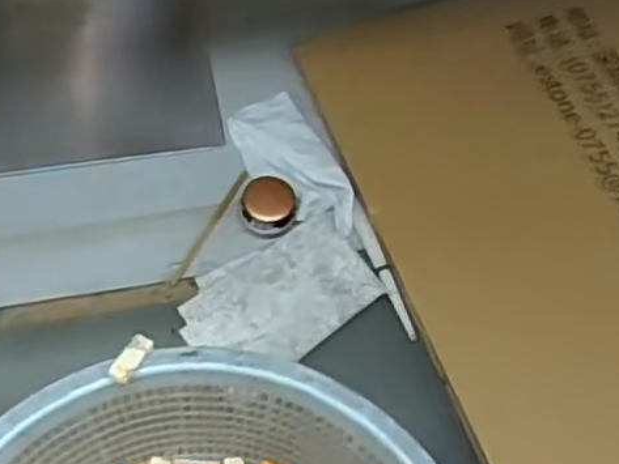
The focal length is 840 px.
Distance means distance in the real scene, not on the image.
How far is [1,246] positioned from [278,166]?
19.2 centimetres

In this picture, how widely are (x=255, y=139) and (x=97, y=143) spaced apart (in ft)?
0.577

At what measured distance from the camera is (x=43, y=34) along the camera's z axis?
2.147 ft

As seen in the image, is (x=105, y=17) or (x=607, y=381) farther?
(x=105, y=17)

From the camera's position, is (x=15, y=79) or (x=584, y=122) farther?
(x=15, y=79)

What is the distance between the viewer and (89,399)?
397 mm

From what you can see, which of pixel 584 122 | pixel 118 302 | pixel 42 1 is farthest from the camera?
pixel 42 1

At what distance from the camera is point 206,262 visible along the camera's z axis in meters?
0.537

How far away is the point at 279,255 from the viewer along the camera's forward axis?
0.536 metres

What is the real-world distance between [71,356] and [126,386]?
0.434 feet

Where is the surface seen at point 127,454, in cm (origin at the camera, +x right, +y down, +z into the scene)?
(-9.8, 11.9, 44.9)

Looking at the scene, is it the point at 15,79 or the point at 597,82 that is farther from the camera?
the point at 15,79

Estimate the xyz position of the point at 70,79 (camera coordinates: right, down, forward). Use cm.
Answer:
(-19.3, -12.3, 66.3)

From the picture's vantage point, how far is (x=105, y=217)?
1.831 ft

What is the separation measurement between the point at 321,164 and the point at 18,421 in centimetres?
26.3

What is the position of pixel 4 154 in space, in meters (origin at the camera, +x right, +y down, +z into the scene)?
(-0.249, -0.063, 0.672)

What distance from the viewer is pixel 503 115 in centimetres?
60.8

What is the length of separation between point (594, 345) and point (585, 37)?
0.226 metres

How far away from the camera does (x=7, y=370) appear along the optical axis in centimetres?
51.2

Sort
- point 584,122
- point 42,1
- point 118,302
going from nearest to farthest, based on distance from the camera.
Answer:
point 118,302 < point 584,122 < point 42,1

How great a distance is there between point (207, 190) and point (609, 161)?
27.1 centimetres

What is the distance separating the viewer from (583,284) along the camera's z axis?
574 mm

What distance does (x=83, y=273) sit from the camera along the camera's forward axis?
55.6 centimetres
